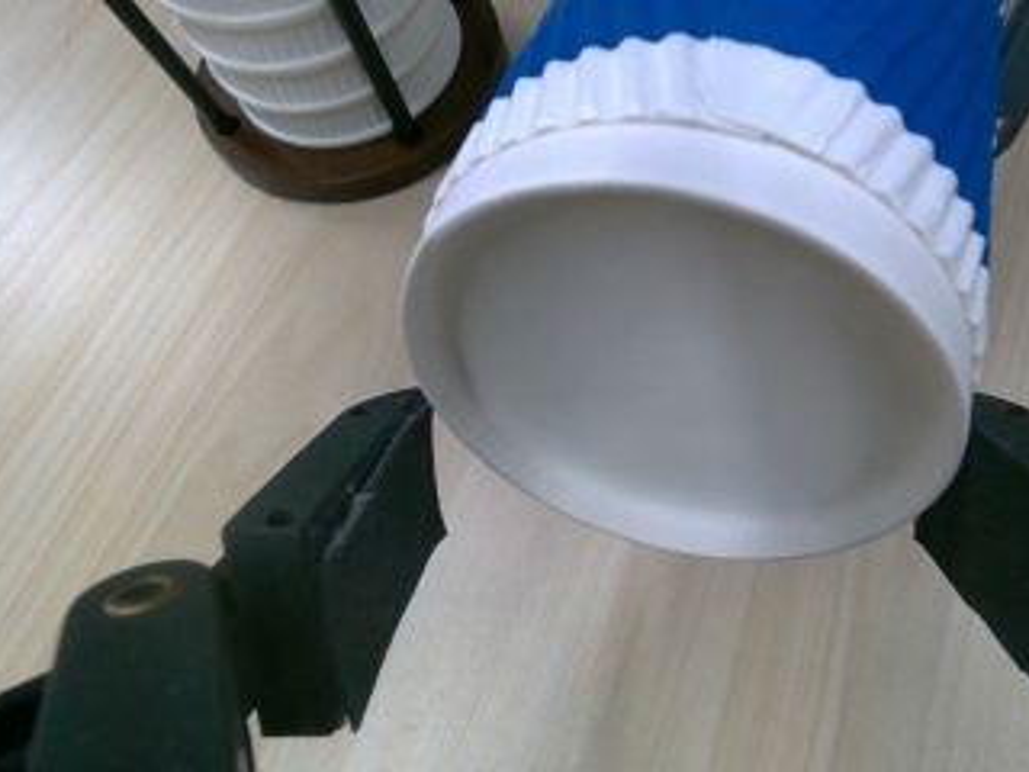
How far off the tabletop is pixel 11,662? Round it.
about 0 centimetres
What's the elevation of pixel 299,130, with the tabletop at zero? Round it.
about 2 centimetres
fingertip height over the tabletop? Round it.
about 7 centimetres
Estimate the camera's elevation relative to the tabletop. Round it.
about 18 centimetres
